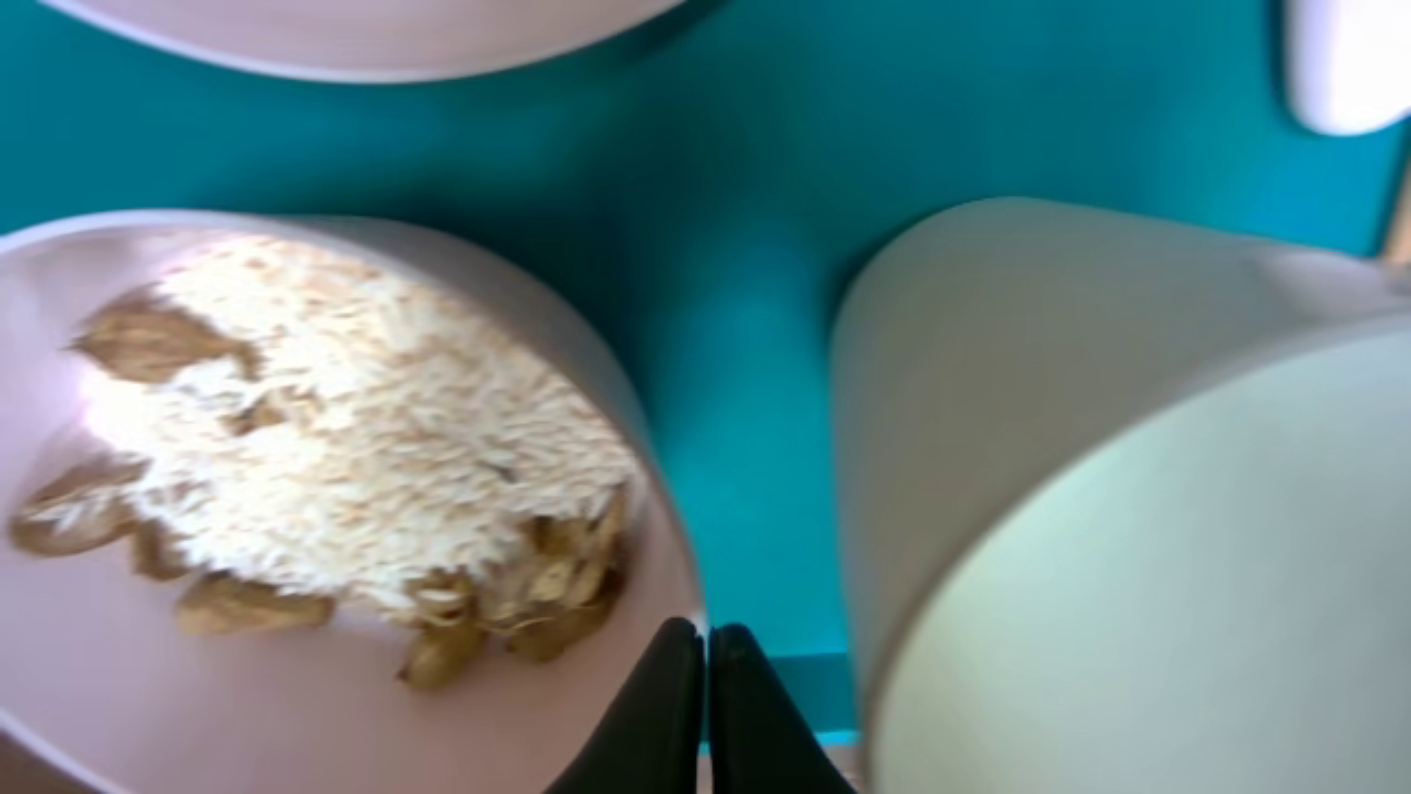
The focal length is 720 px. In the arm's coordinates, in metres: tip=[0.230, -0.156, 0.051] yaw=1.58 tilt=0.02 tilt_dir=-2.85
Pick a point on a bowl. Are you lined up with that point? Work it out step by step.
Bowl: pixel (164, 713)
Where the gripper would land: (705, 444)
Offset right in the image ≈ -0.099 m
Offset up in the image ≈ -0.038 m
Image right, in the arm's axes = (cos(yaw), sin(yaw)) = (cos(1.58), sin(1.58)) = (-0.009, 1.000)
Image up, in the arm's axes = (-sin(yaw), cos(yaw)) = (-1.000, -0.009)
Move = offset right × image right + offset up × image up = -0.099 × (-0.009, 1.000) + (-0.038) × (-1.000, -0.009) = (0.039, -0.099) m
Goal = tip + move = (0.230, -0.156) + (0.039, -0.099) = (0.269, -0.255) m
Length of the move = √(0.039² + (-0.099)²) = 0.106 m
Lined up (within 0.02 m)? 0.106 ≥ 0.02, so no
